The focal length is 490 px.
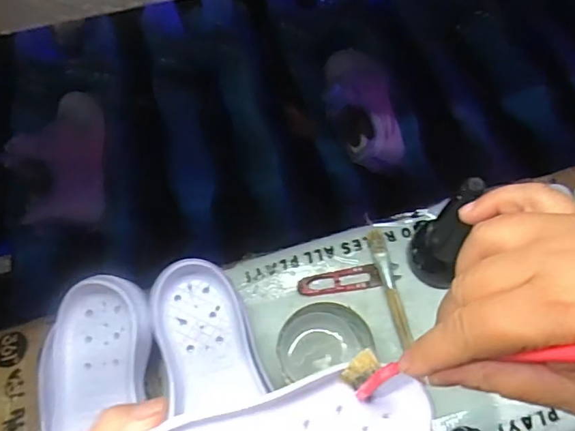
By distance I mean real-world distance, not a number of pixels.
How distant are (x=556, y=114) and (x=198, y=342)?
1.874ft

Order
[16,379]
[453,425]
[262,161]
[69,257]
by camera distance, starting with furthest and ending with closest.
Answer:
[262,161] → [69,257] → [16,379] → [453,425]

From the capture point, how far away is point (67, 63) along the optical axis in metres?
0.750

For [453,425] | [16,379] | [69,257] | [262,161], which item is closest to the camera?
[453,425]

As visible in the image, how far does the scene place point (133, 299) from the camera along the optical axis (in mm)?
433

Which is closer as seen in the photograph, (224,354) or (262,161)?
(224,354)

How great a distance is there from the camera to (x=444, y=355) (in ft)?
0.656

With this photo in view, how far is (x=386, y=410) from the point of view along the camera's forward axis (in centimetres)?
29.4

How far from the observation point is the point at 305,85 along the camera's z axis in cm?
71.4

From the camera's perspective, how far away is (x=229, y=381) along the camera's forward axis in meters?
0.416

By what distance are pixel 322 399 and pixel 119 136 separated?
499 millimetres

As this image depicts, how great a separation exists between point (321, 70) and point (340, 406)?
21.66 inches

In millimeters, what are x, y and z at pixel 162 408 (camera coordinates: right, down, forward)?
(-62, 96, 249)

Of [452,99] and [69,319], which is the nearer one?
[69,319]

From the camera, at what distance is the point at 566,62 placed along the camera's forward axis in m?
0.745

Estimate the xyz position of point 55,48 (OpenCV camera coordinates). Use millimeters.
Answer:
(-346, -251, 764)

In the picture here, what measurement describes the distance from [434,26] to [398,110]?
0.680ft

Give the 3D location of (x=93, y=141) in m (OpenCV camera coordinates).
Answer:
(-0.249, -0.095, 0.653)

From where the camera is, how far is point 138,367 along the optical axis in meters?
0.423

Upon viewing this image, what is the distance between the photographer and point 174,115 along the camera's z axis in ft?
2.289

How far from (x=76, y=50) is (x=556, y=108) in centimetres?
71.4

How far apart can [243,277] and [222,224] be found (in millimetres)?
111

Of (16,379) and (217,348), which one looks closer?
(217,348)
